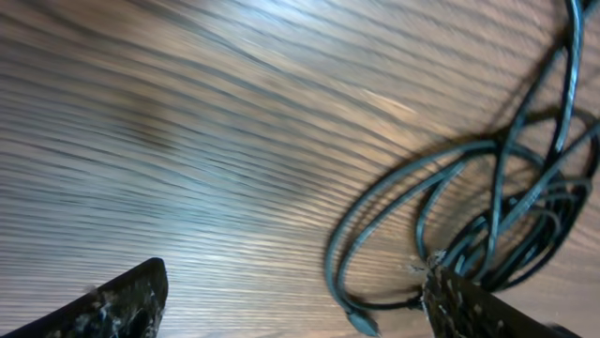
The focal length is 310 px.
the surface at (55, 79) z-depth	9 cm
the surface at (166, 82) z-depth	10 cm
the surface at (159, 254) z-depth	14 cm
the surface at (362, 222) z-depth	17 cm
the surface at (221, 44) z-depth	10 cm
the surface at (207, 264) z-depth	15 cm
